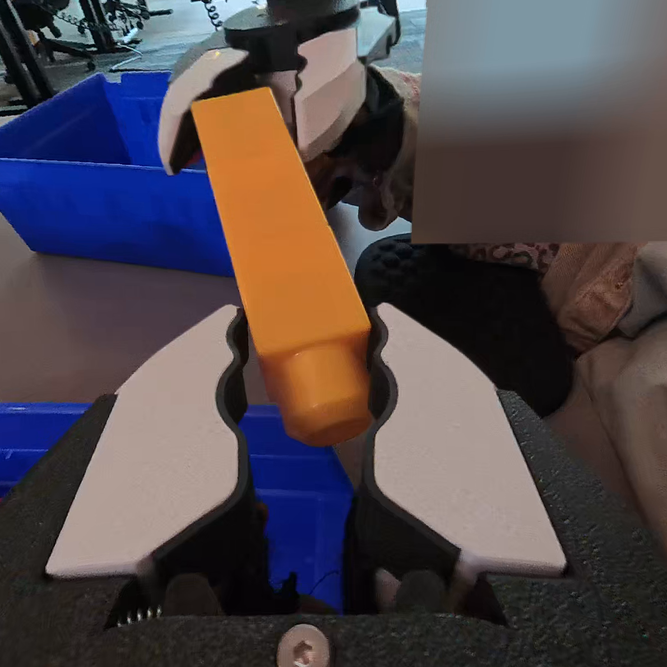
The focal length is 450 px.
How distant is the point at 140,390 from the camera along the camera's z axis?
0.299ft

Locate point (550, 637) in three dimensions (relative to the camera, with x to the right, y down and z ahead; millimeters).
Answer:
(26, 37, 56)

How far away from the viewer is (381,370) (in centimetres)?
10.1

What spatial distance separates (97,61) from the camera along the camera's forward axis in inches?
138.32

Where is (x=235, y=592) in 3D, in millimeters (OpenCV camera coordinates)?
(-45, 117, 199)

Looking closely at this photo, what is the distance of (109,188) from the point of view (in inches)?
13.31

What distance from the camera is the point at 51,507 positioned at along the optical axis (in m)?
0.067

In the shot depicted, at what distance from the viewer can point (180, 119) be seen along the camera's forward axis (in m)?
0.173

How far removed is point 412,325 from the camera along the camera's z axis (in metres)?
0.116

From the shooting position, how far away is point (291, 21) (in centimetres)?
22.0

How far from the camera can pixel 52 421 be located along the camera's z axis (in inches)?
6.84

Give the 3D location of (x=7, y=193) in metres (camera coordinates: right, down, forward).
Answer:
(-0.279, -0.118, 0.368)
